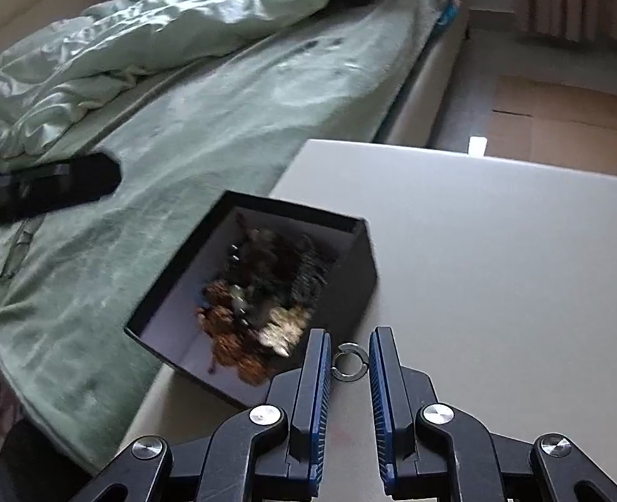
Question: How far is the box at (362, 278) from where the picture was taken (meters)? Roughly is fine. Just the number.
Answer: 0.22

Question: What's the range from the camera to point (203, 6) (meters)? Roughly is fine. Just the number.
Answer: 0.62

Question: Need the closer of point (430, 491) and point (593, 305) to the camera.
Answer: point (430, 491)

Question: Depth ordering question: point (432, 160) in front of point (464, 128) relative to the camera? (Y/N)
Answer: Y.

